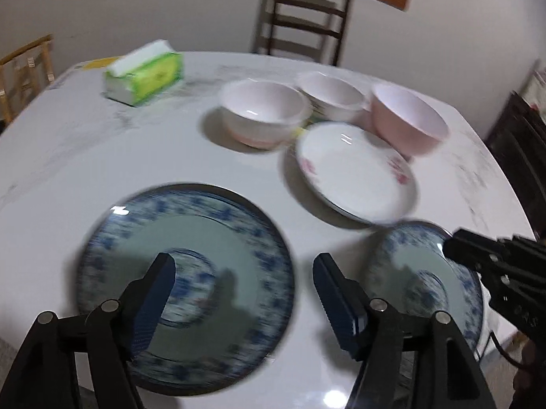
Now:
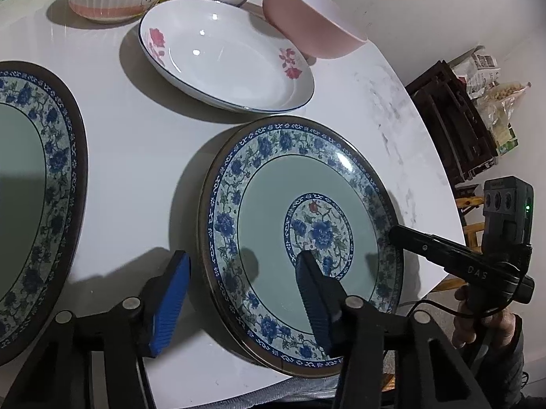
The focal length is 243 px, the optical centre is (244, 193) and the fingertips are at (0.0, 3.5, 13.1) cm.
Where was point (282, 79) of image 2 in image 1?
[395, 186]
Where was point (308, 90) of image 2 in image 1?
[414, 192]
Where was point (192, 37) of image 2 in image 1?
[330, 158]
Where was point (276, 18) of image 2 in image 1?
[382, 131]
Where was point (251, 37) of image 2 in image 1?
[369, 151]
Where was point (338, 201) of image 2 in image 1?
[438, 274]
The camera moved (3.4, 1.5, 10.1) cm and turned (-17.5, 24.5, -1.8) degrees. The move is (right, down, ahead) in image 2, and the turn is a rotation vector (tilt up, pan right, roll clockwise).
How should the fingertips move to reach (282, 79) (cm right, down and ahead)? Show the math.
Same point in image 1: (395, 186)
Lens distortion: too large to triangulate
Depth: about 22.7 cm
Right of the camera: about 3.9 cm
Down from the camera: about -11.7 cm
Offset = (right, down, depth) - fingertips = (3.9, -11.7, 22.7) - (0.0, 3.5, 13.1) = (3.9, -15.2, 9.6) cm
Between the fingers? no
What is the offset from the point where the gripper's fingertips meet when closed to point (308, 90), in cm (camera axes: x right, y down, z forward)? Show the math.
Same point in image 1: (414, 192)
Lens distortion: too large to triangulate
Depth: about 20.7 cm
Right of the camera: about 6.0 cm
Down from the camera: about -9.7 cm
Offset = (right, down, depth) - fingertips = (6.0, -9.7, 20.7) - (0.0, 3.5, 13.1) = (6.0, -13.2, 7.6) cm
Between the fingers? no
